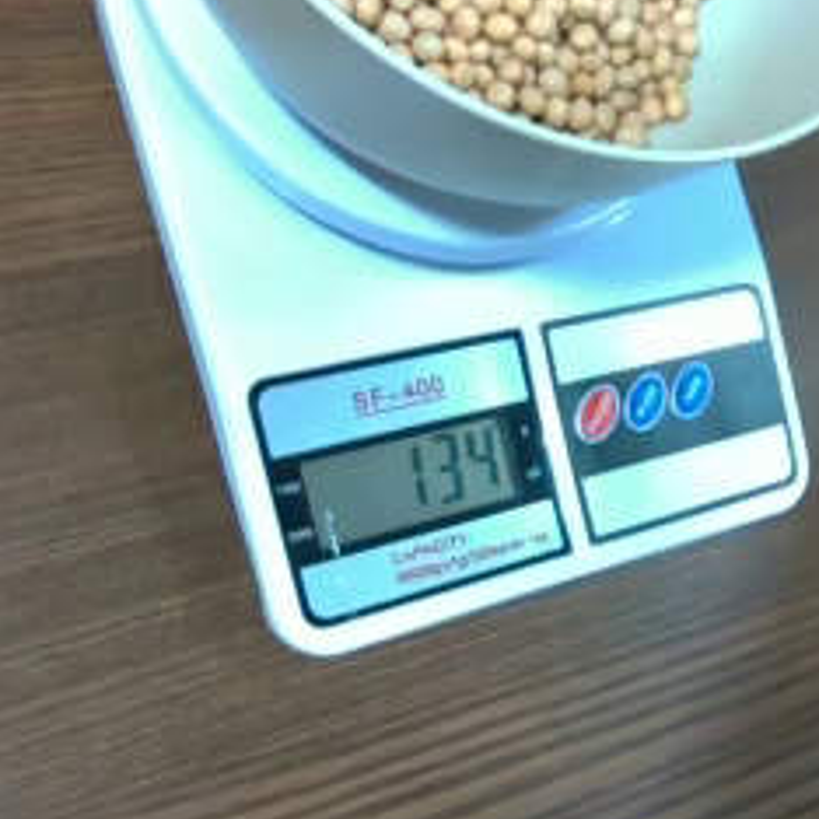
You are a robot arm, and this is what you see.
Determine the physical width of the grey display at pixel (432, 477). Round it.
Roughly 2 centimetres.
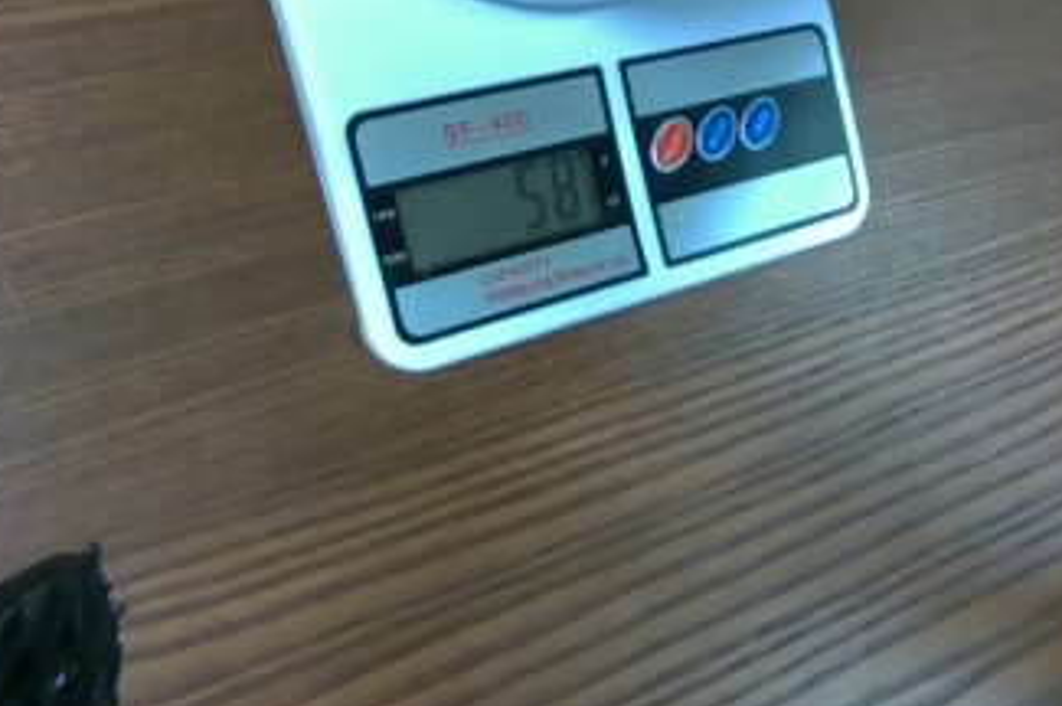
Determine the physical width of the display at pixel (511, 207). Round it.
Roughly 2 centimetres.
